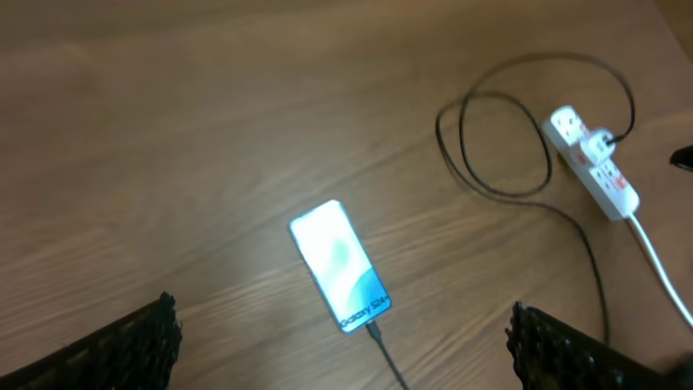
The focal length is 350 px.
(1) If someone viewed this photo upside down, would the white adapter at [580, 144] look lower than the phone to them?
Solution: yes
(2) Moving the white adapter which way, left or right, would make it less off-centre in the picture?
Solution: left
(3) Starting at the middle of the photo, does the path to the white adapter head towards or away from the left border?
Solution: away from
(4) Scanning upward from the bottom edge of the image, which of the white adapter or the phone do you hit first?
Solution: the phone
